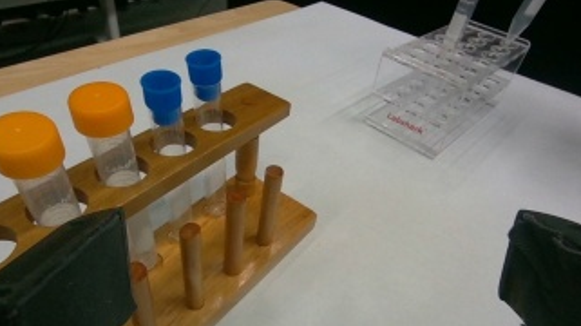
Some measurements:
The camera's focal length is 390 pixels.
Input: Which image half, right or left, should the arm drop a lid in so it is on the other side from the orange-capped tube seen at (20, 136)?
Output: Right.
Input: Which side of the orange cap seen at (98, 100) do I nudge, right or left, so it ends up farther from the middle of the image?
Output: Right.
